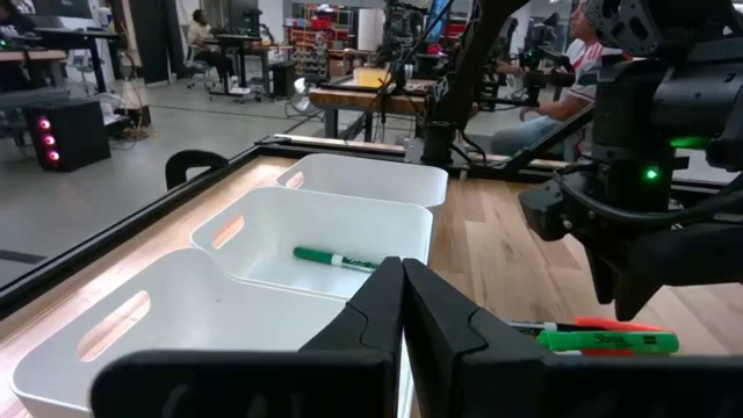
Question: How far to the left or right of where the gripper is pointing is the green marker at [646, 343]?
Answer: Roughly 20.9 centimetres right for the green marker at [646, 343].

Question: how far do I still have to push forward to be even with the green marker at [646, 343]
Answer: Around 15.0 centimetres to go.

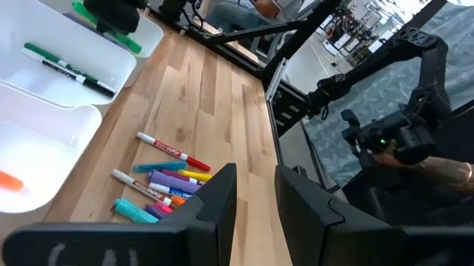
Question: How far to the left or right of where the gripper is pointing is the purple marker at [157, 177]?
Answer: Roughly 13.0 centimetres left for the purple marker at [157, 177].

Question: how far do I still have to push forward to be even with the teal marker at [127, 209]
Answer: Around 15.1 centimetres to go.

